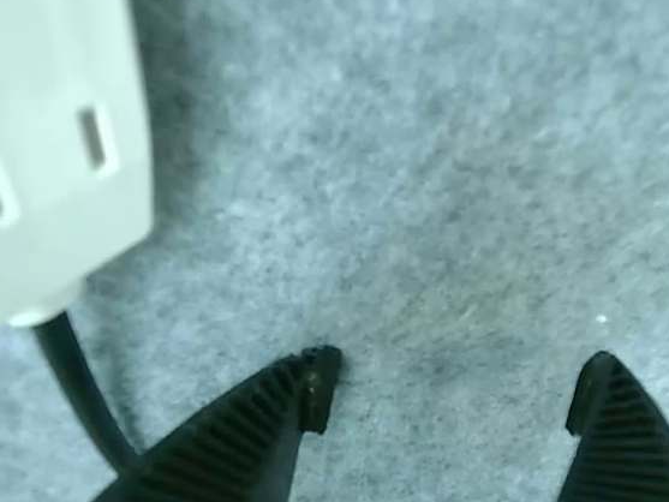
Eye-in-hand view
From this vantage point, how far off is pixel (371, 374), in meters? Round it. about 0.11 m
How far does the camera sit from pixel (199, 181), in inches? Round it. about 3 in
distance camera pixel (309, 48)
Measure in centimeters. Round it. about 7 cm
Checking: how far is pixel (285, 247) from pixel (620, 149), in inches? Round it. about 2 in
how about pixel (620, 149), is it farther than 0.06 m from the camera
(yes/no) yes
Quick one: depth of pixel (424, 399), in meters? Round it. about 0.12 m
